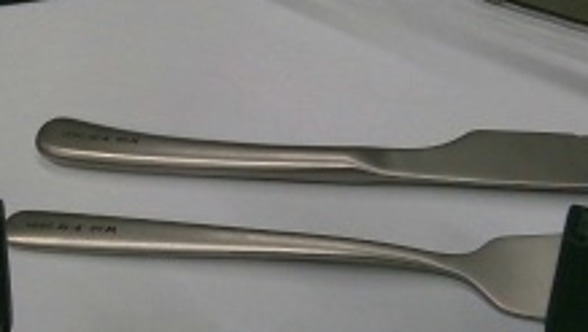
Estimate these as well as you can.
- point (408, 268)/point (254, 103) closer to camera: point (408, 268)
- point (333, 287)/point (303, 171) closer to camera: point (333, 287)
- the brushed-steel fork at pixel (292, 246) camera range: 15.4 centimeters
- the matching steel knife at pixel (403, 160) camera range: 17.0 centimeters
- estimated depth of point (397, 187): 16.7 centimeters
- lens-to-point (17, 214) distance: 17.1 centimeters
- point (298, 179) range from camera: 17.3 centimeters
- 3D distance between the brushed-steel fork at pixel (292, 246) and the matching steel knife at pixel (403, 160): 4.1 centimeters
